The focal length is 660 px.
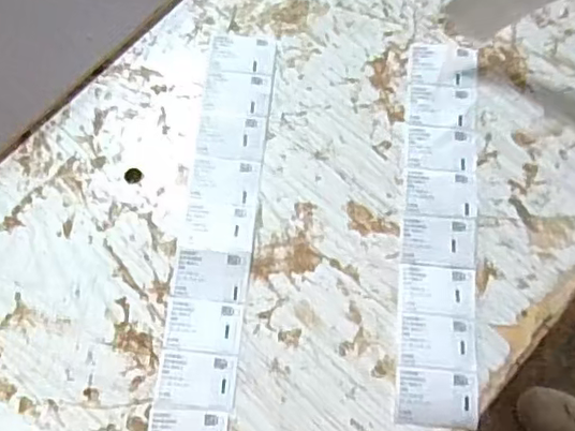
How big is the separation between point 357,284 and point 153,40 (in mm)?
298

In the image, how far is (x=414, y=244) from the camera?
55.0 centimetres

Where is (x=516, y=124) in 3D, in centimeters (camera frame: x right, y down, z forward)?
(20.3, -8.0, 59.6)

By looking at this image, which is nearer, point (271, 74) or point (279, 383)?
point (279, 383)

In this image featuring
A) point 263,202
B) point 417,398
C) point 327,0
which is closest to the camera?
point 417,398

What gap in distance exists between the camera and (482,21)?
564 millimetres

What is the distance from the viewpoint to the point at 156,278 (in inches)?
21.01

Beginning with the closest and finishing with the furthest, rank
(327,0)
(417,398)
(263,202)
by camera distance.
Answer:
1. (417,398)
2. (263,202)
3. (327,0)

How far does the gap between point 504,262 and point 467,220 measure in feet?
0.149

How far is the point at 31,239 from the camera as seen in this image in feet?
1.783

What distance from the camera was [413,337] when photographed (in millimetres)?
520

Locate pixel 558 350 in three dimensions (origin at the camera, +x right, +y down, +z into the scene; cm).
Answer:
(53.6, 26.7, 132.4)

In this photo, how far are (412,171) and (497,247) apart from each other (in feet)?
0.310

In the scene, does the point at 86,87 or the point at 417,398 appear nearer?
the point at 417,398

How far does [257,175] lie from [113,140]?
133 millimetres

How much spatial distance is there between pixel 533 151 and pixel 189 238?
12.17 inches

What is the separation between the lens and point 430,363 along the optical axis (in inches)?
20.15

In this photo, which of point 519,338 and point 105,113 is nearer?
point 519,338

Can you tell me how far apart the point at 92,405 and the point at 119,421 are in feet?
0.080

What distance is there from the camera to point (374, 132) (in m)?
0.588

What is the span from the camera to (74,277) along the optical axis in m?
0.533

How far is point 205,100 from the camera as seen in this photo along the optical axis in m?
0.591

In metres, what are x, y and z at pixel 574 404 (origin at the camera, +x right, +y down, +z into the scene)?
(0.533, 0.352, 1.243)
